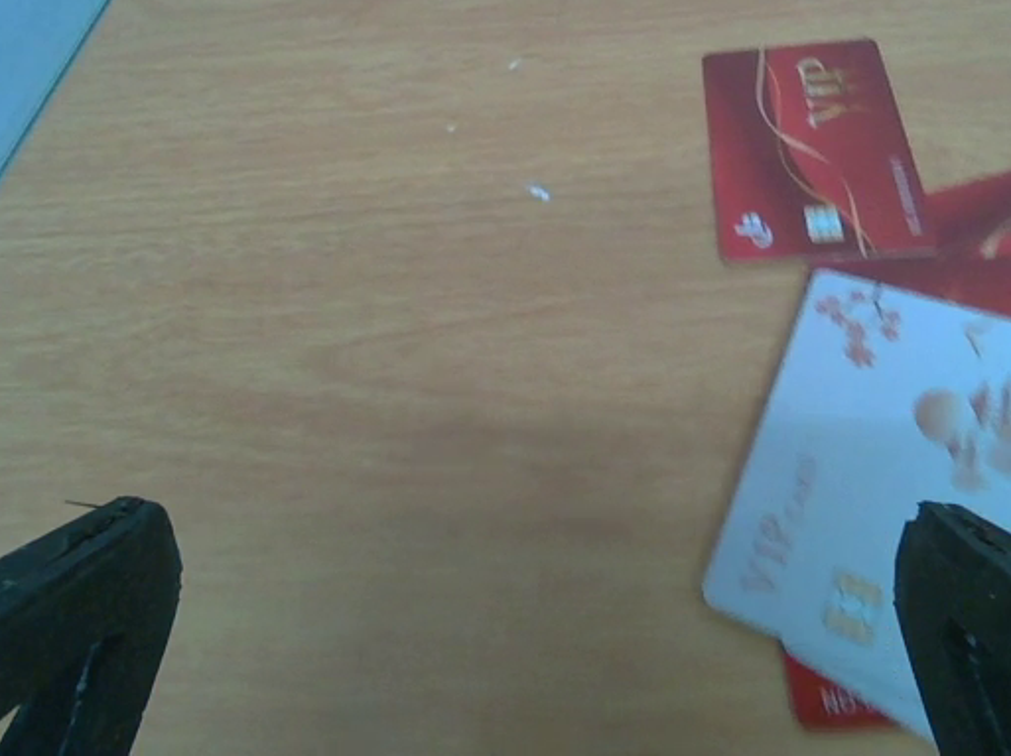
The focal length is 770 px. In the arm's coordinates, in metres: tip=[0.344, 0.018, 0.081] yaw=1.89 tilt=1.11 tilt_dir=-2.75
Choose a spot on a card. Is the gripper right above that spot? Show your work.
Card: at (816, 176)
Where the gripper would land: (596, 671)
Gap right in the picture ≈ 0.067 m
Gap up in the picture ≈ 0.123 m
Picture right, in the arm's axes = (cos(yaw), sin(yaw)) = (cos(1.89), sin(1.89)) = (-0.314, 0.949)
Picture up, in the arm's axes = (-sin(yaw), cos(yaw)) = (-0.949, -0.314)
Move = gap right × picture right + gap up × picture up = 0.067 × (-0.314, 0.949) + 0.123 × (-0.949, -0.314) = (-0.138, 0.025) m
New position = tip + move = (0.344, 0.018) + (-0.138, 0.025) = (0.206, 0.043) m
Length of the move = √((-0.138)² + 0.025²) = 0.140 m
Lined up (within 0.02 m)? 0.140 ≥ 0.02, so no
